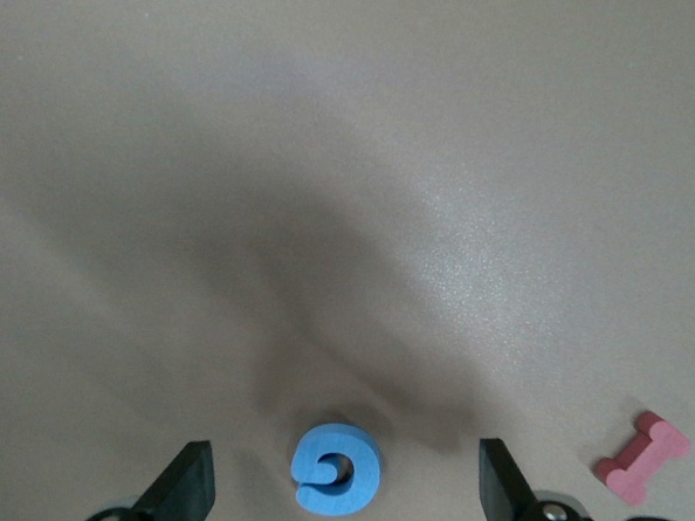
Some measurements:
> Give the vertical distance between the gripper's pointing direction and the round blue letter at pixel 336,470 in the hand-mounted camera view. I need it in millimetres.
down by 5 mm
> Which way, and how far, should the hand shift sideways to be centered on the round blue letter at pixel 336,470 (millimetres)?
left by 3 mm
